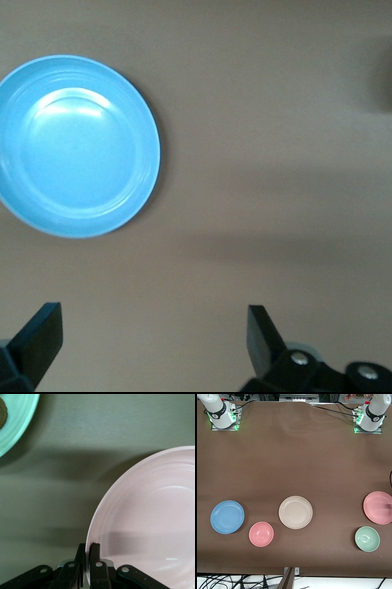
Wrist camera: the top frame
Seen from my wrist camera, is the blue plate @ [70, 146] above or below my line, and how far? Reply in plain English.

A correction of 94 mm up.

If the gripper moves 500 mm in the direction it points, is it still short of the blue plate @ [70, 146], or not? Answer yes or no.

no

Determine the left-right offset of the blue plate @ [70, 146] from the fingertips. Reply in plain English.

111 mm left, approximately.

